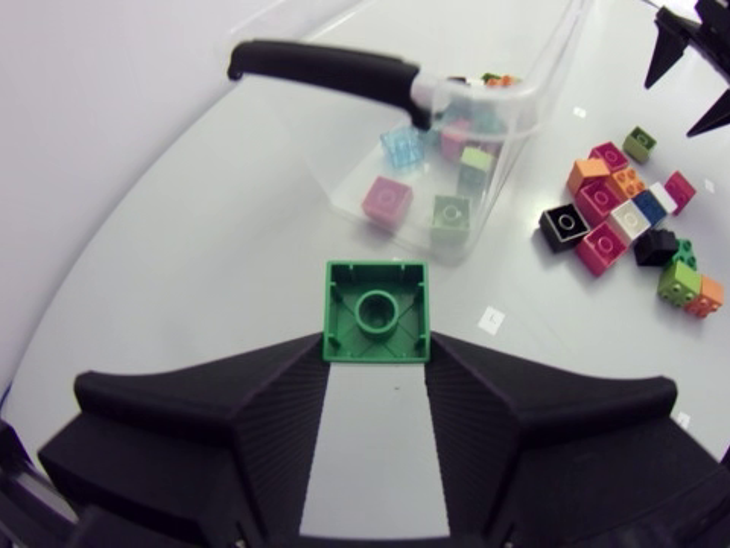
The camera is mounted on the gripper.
**Tell me how far it is between the surface at (472, 504) and the surface at (387, 321). Report lengths in inches. A rough figure will do. Leave out the unit.**
3

**how far is it the surface at (349, 286) to the surface at (391, 54)
Report lengths in inches. A rough figure will do. Leave out the unit.**
11

**Ranking the surface at (472, 504) and the surface at (473, 29) by distance from the camera, which comes out farther?**
surface at (473, 29)

**Is the surface at (387, 321) located more distant from the camera compared to the surface at (391, 54)?**
No

**distance from the surface at (373, 388) to the surface at (280, 387)? Report lengths in inches. A rough figure will do. Leave out the unit.**
7

**For the surface at (349, 286) and the surface at (280, 387), how much farther from the camera is the first? Report lengths in inches. A rough figure will do. Leave out the unit.**
2

**Need depth of the surface at (373, 388) from the camera. Report lengths in inches. A rough figure will do. Leave out the unit.**
9

